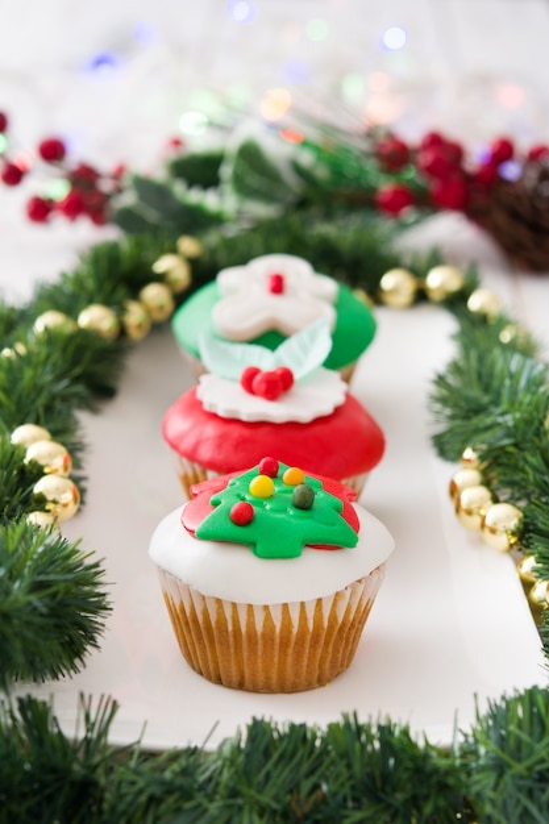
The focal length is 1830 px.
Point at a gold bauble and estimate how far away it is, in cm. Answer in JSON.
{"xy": [500, 525], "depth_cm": 58.3}
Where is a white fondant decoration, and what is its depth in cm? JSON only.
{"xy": [281, 408], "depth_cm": 60.4}
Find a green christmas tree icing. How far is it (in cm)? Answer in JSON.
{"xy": [277, 517], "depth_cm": 52.3}
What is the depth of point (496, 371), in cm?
64.6
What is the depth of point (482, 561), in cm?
58.9
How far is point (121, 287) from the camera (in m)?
0.730
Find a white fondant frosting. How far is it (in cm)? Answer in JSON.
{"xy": [267, 573], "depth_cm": 51.4}
